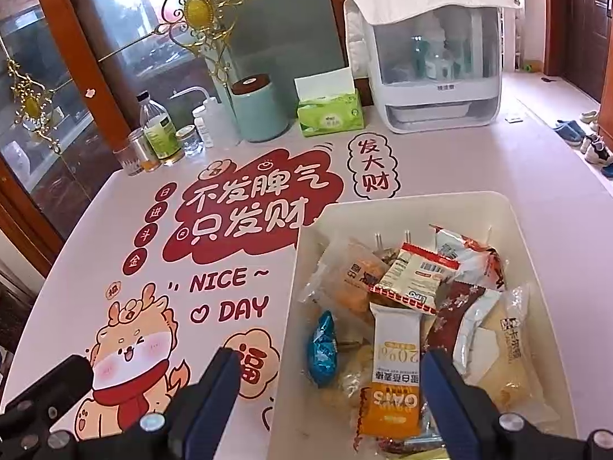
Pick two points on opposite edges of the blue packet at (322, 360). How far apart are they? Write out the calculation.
True size ≈ 7.3 cm
Edges: (322, 313), (322, 386)
Size in pixels = 386 − 313 = 73 px
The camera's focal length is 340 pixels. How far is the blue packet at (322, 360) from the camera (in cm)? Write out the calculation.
Depth = focal length × true size ÷ size in pixels = 340 × 7.3 ÷ 73 = 34.0 cm
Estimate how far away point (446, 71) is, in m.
0.529
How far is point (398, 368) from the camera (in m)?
0.286
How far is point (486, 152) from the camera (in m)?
0.556
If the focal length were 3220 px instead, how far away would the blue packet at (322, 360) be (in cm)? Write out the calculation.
Depth = focal length × true size ÷ size in pixels = 3220 × 7.3 ÷ 73 = 322.0 cm
